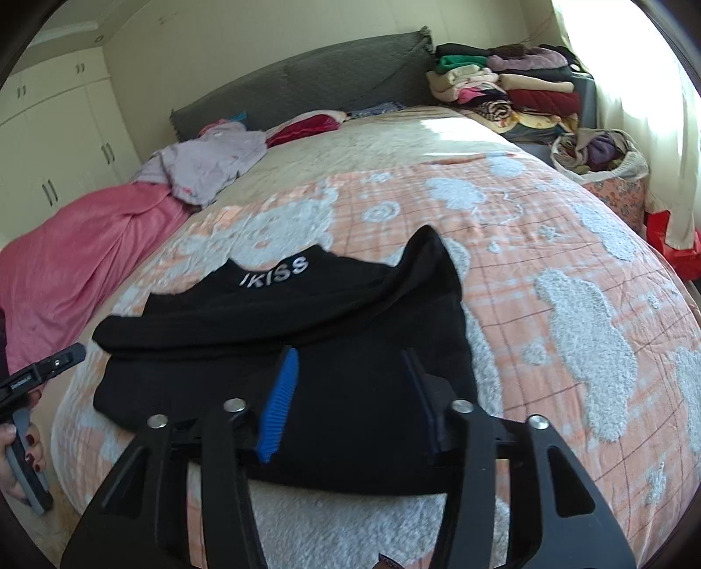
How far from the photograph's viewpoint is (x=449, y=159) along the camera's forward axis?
53.9 cm

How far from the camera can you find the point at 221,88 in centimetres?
157.6

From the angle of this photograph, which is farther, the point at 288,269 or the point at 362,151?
the point at 362,151

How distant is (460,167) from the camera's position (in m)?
0.49

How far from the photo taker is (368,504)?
0.13 m

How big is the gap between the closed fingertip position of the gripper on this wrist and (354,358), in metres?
0.07

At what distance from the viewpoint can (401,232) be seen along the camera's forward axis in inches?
13.78

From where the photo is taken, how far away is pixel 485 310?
21.8cm

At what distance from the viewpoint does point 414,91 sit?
1.48m

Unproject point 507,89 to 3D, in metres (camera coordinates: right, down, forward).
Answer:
(0.882, -1.102, 0.990)

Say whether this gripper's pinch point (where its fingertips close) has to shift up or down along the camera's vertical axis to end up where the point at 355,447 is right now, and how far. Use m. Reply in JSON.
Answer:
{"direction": "down", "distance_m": 0.064}

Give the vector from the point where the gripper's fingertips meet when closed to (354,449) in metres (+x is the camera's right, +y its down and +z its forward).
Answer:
(0.003, 0.065, 0.017)

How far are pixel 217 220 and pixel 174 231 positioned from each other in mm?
275

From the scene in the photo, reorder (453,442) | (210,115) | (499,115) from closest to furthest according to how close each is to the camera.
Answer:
(453,442) < (499,115) < (210,115)

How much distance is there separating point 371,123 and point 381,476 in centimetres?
137.1

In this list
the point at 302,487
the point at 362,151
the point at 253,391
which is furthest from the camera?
the point at 362,151

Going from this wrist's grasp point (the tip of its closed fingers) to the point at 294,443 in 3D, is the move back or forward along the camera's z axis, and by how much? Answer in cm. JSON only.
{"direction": "forward", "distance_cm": 2.7}

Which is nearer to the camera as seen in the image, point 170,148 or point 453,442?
point 453,442

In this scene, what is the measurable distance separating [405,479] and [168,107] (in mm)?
2892

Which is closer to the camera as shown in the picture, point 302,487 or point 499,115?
point 302,487

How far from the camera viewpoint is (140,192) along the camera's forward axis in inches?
25.45

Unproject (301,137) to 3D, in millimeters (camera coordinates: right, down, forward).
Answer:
(-261, -835, 1322)

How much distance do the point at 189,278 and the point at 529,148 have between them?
1.63 meters

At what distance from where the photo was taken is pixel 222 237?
1.660 feet

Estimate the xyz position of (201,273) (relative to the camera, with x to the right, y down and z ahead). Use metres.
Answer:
(-0.250, -0.023, 0.411)

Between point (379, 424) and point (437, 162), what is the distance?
567 millimetres

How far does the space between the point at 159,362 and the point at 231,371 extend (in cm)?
10.7
